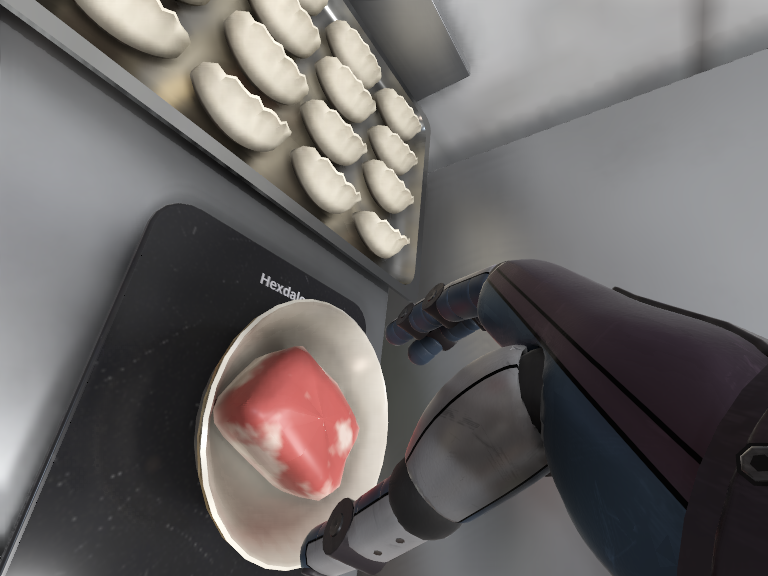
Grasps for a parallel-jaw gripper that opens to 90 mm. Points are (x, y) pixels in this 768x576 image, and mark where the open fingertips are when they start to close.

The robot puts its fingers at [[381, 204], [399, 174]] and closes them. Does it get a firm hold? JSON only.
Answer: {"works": true}

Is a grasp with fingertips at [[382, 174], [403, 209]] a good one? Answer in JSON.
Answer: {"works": false, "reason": "finger_hits_object"}

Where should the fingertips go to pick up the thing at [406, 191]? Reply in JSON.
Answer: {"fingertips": [[386, 214], [395, 165]]}

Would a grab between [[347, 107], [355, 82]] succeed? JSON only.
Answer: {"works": true}

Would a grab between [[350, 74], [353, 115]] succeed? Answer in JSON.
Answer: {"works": true}

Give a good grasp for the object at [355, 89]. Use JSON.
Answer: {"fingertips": [[340, 109], [356, 74]]}

